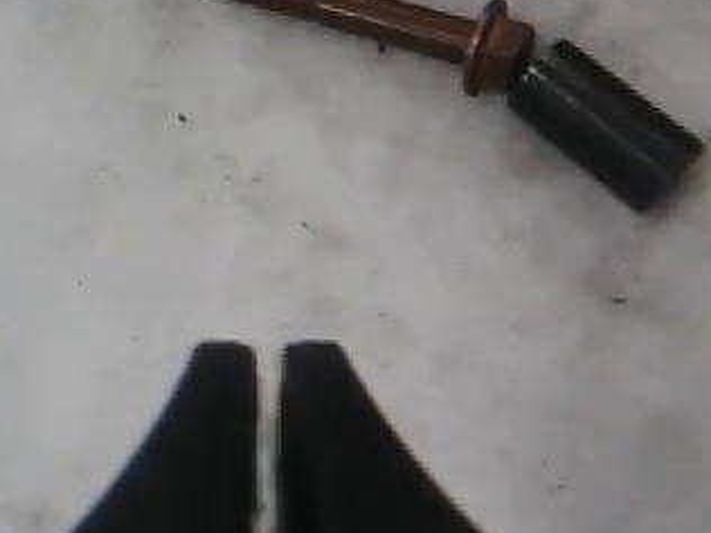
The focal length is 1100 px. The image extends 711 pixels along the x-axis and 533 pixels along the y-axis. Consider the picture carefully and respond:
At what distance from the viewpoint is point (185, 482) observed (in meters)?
0.09

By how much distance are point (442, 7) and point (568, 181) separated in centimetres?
4.5

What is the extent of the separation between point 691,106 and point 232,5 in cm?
9.9

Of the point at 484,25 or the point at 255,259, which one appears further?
the point at 255,259

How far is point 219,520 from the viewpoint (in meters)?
0.08

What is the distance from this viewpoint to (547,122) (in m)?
0.22

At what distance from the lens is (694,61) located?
22.2cm

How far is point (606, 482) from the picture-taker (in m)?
0.22

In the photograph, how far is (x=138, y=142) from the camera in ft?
0.80

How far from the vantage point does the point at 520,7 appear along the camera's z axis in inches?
9.01

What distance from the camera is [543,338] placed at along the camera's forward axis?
22.7 cm

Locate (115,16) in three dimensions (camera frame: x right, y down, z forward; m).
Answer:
(-0.055, -0.057, 0.247)

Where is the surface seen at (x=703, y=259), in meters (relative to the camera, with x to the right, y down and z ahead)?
(0.067, -0.002, 0.222)

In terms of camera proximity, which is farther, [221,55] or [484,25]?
[221,55]

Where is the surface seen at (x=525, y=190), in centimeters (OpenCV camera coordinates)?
(3.5, -1.6, 22.8)

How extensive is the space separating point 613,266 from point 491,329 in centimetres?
2.7

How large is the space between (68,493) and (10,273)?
1.98 inches

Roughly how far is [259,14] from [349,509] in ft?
0.56

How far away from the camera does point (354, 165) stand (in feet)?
0.77

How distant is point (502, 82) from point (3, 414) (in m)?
0.13
